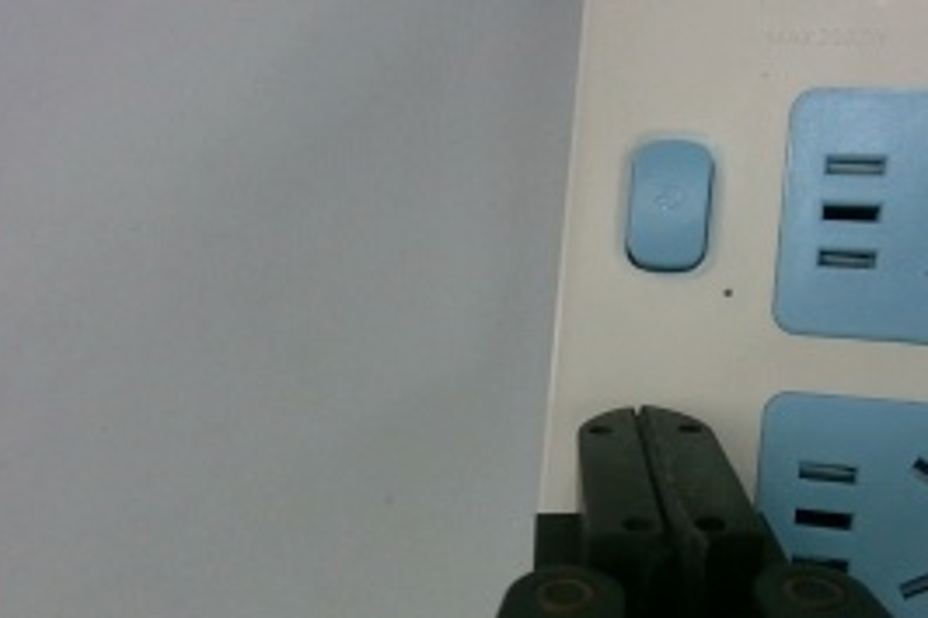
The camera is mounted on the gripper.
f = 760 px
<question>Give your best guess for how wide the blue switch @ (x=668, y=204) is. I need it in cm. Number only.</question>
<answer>1.1</answer>
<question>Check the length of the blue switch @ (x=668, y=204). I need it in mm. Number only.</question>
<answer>18</answer>
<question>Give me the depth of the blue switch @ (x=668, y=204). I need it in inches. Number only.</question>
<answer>4.2</answer>
